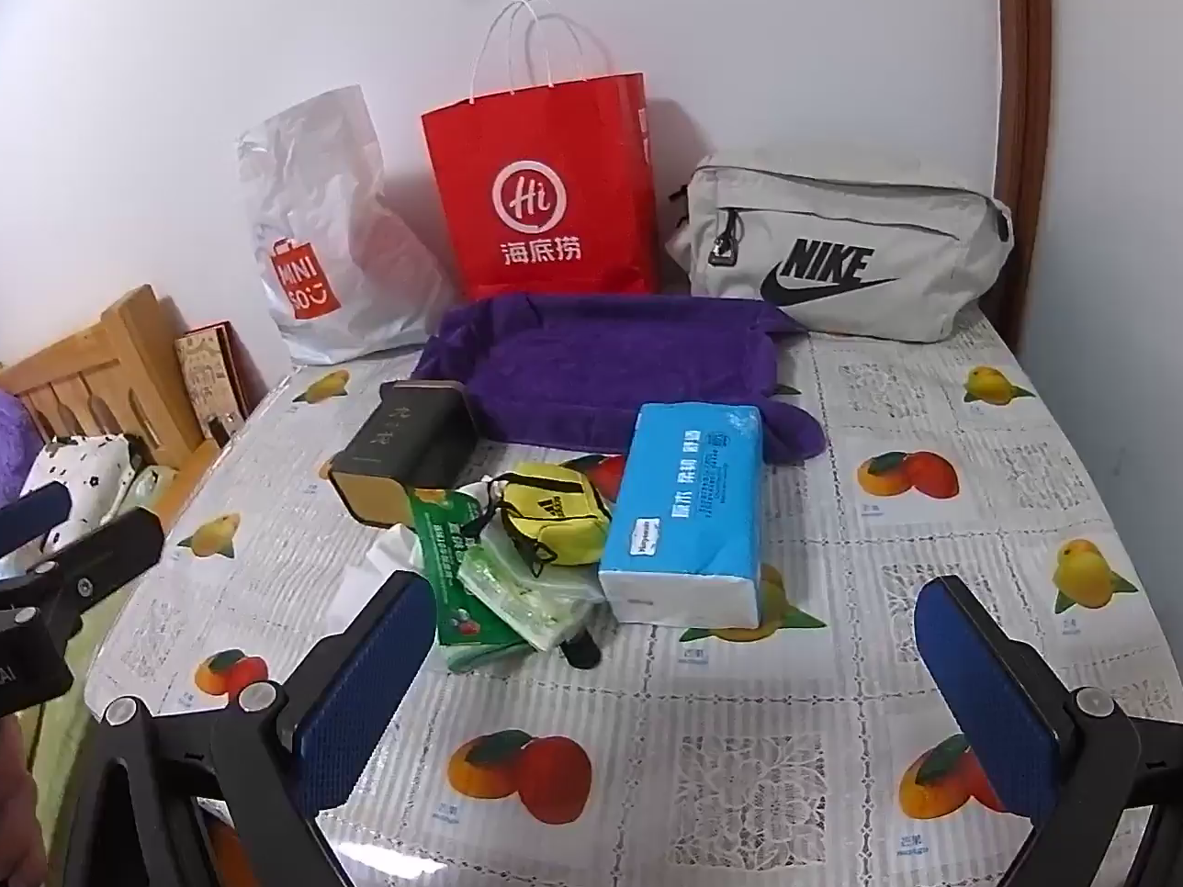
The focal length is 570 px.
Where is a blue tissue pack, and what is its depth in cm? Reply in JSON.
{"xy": [681, 555], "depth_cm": 30.7}
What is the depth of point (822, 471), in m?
0.428
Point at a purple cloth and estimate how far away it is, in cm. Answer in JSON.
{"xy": [564, 373], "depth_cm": 55.9}
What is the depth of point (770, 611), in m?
0.333
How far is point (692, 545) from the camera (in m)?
0.311
